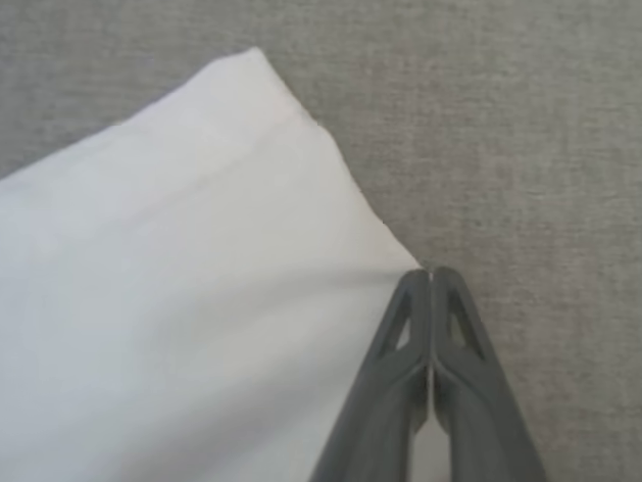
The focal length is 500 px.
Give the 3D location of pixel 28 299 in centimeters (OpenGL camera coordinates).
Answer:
(-5.8, -1.2, -11.6)

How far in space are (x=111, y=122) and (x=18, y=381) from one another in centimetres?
5.8

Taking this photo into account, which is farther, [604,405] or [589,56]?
[589,56]

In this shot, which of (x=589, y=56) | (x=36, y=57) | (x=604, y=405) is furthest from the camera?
(x=36, y=57)

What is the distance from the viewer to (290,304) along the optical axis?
10.6cm

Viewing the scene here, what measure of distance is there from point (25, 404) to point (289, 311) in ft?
0.174

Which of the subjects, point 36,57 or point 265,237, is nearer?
point 265,237

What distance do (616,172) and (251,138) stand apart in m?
0.084

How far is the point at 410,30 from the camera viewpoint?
0.122 metres

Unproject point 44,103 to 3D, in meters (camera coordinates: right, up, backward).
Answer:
(-0.061, 0.031, -0.132)

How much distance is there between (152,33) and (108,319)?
0.068 meters

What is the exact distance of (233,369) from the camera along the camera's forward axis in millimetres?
104

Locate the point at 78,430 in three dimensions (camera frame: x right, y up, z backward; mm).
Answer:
(-45, -36, -106)

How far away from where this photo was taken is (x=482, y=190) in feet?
0.352

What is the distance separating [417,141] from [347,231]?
2.7 centimetres

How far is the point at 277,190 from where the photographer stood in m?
0.114

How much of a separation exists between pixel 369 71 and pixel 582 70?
5.1 cm

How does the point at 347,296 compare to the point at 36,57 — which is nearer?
the point at 347,296

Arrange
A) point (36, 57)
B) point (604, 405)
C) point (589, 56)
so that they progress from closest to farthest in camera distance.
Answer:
point (604, 405)
point (589, 56)
point (36, 57)

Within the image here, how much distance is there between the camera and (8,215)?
124 mm

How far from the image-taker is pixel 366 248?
107 mm

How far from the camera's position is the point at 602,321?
0.312ft

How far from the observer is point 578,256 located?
99 millimetres
